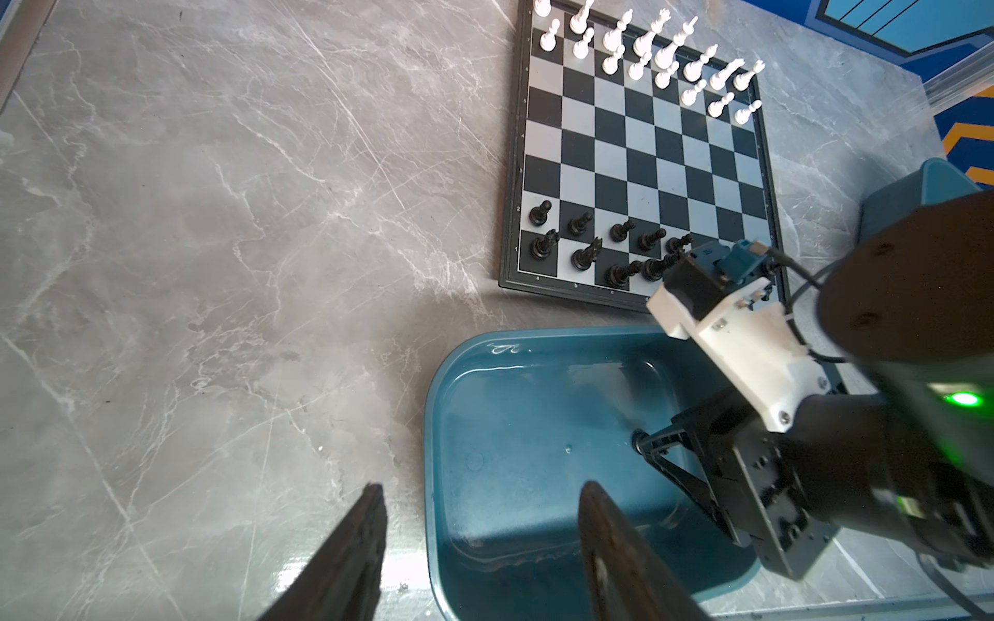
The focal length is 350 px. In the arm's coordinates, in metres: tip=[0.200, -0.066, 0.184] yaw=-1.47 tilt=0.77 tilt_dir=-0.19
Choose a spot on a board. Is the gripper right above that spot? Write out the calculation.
Board: at (623, 153)
Going straight down, the gripper lands at: (430, 453)
Gap right in the picture ≈ 0.189 m
Gap up in the picture ≈ 0.251 m
Picture right, in the arm's axes = (cos(yaw), sin(yaw)) = (cos(-1.47), sin(-1.47)) = (0.101, -0.995)
Picture up, in the arm's axes = (-sin(yaw), cos(yaw)) = (0.995, 0.101)
Move = gap right × picture right + gap up × picture up = 0.189 × (0.101, -0.995) + 0.251 × (0.995, 0.101) = (0.269, -0.163) m
New position = tip + move = (0.200, -0.066) + (0.269, -0.163) = (0.469, -0.229) m
Length of the move = √(0.269² + (-0.163)²) = 0.315 m
Lined up (within 0.02 m)? 0.315 ≥ 0.02, so no
